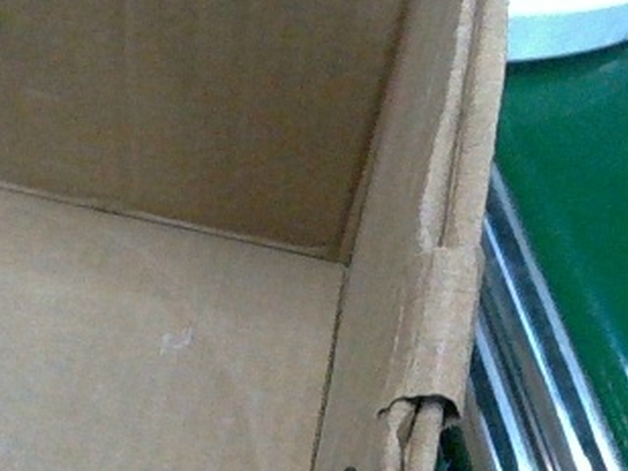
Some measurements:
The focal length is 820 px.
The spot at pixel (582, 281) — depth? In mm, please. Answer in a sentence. The spot at pixel (582, 281) is at a depth of 401 mm.
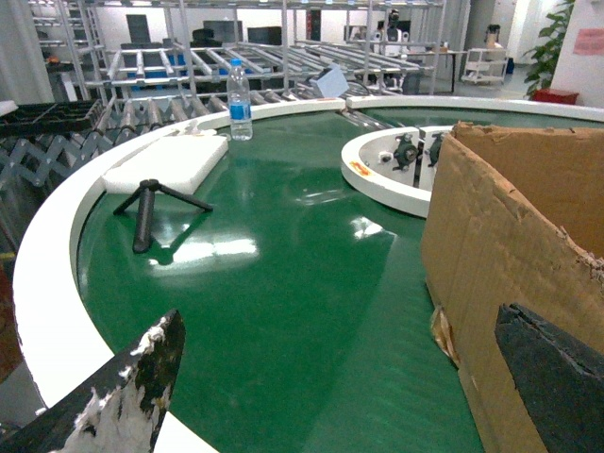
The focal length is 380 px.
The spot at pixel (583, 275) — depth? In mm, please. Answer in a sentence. The spot at pixel (583, 275) is at a depth of 182 mm.
